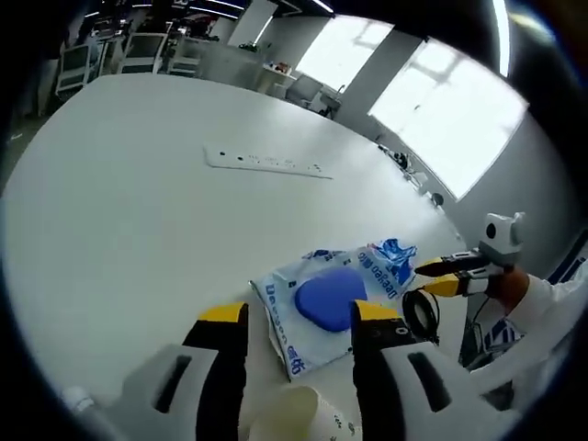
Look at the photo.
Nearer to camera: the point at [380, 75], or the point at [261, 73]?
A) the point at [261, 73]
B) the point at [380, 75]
B) the point at [380, 75]

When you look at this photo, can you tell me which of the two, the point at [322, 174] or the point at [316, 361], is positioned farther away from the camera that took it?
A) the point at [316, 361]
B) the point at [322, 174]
B) the point at [322, 174]

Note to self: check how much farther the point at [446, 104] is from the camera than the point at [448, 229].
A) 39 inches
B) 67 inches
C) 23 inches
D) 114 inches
C) 23 inches

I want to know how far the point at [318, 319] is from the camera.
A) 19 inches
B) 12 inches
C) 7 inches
C) 7 inches

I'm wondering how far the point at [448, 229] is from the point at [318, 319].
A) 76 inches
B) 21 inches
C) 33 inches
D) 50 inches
D) 50 inches

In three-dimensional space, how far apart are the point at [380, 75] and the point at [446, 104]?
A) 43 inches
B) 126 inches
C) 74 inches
A) 43 inches

